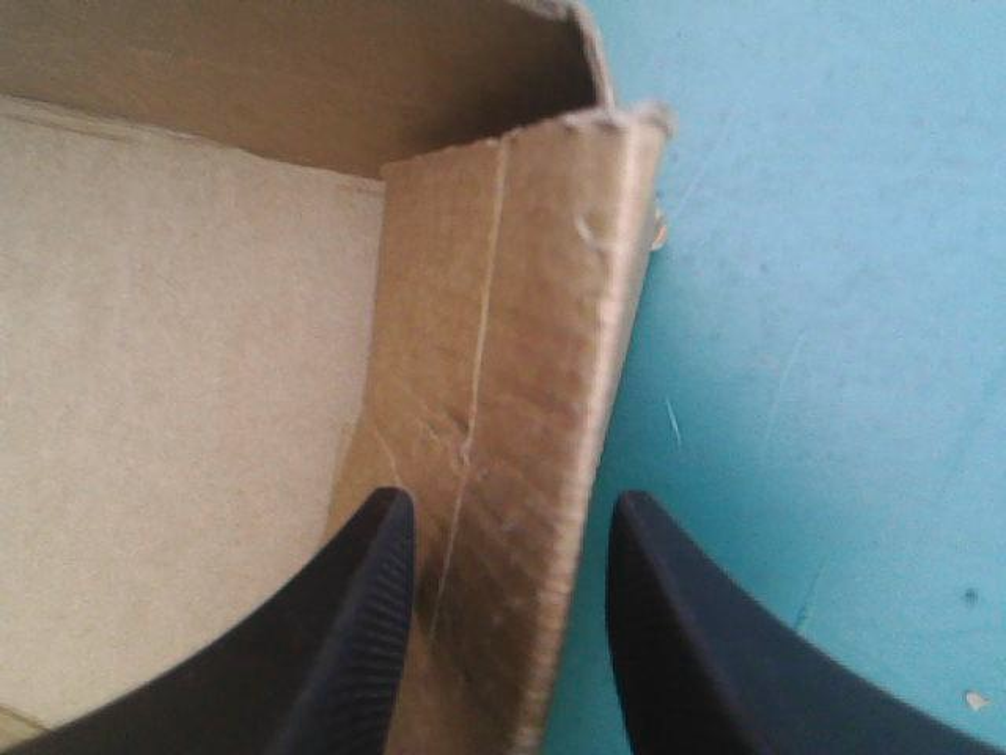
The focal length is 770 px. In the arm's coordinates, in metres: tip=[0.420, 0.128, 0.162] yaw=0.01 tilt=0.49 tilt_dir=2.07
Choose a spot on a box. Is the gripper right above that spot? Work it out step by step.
Box: pixel (323, 243)
Going straight down, the gripper lands at: (578, 489)
Error right in the picture ~ -0.069 m
Error up in the picture ~ 0.064 m
Picture right, in the arm's axes = (cos(yaw), sin(yaw)) = (cos(0.01), sin(0.01)) = (1.000, 0.010)
Picture up, in the arm's axes = (-sin(yaw), cos(yaw)) = (-0.010, 1.000)
Move = error right * picture right + error up * picture up = -0.069 * (1.000, 0.010) + 0.064 * (-0.010, 1.000) = (-0.070, 0.063) m
Target = tip + move = (0.420, 0.128) + (-0.070, 0.063) = (0.350, 0.191) m
Length of the move = sqrt((-0.070)**2 + 0.063**2) = 0.094 m
Lined up (within 0.02 m)? 0.094 >= 0.02, so no
